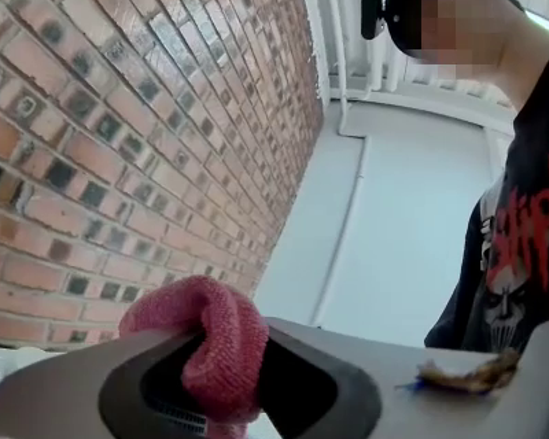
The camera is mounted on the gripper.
### Relative to the camera, is the surface at [356, 59] nearer than the surface at [87, 52]? (Y/N)
N

### Relative to the camera, is the surface at [144, 87] nearer than the surface at [218, 233]? (Y/N)
Y

### Relative to the camera, is the surface at [195, 199] nearer than the surface at [330, 43]? (Y/N)
Y

### Does the surface at [369, 214] fall at a range of less than 90 centimeters from the camera? (Y/N)
N

